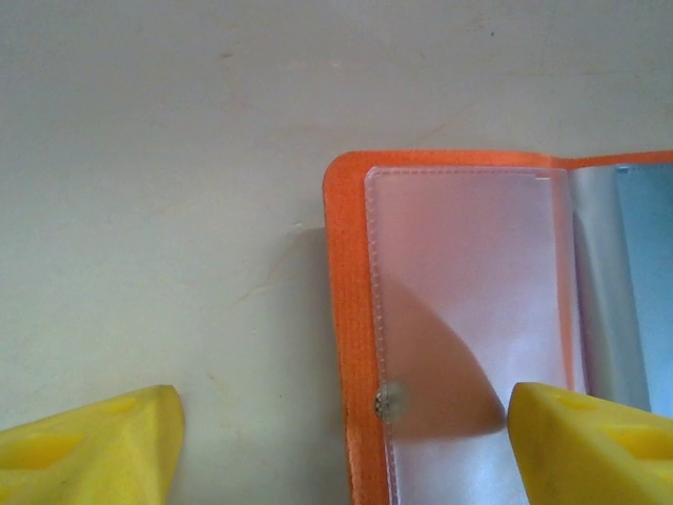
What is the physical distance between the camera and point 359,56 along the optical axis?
109mm

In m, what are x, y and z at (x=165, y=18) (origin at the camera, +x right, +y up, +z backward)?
(-0.042, 0.057, -0.100)

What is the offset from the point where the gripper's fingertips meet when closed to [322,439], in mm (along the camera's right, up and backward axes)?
(-5, -11, -8)

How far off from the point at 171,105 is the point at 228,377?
0.066 m

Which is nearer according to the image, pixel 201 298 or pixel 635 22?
pixel 201 298

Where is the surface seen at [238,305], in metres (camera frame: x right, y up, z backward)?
(-0.024, -0.013, -0.099)

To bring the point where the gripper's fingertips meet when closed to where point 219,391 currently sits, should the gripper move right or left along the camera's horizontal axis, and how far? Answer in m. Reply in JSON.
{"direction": "left", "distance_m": 0.029}

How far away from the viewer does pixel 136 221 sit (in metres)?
0.096

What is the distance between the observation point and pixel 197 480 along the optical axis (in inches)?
3.75

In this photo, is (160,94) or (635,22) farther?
(635,22)

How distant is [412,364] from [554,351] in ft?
0.135

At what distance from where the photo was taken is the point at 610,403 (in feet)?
0.256

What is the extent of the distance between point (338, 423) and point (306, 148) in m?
0.069

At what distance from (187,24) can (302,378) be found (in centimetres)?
9.1

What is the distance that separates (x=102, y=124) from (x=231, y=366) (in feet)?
0.211

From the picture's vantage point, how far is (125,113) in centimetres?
9.7

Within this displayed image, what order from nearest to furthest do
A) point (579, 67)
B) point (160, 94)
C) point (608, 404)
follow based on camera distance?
point (608, 404) < point (160, 94) < point (579, 67)

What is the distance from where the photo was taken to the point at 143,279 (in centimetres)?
9.5

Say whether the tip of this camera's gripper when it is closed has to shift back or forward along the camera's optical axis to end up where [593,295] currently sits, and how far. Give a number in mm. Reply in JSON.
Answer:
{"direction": "forward", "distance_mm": 17}

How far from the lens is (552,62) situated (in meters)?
0.120

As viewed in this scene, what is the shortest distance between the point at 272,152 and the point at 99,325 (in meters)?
0.057

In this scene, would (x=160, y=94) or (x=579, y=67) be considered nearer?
(x=160, y=94)

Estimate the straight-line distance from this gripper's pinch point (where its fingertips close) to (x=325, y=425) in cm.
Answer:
1.2

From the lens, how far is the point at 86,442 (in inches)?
2.63

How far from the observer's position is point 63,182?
0.093 m

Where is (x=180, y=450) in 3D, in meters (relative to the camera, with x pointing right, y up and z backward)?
(-0.036, -0.046, -0.094)

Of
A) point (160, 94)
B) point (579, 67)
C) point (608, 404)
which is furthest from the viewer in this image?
point (579, 67)
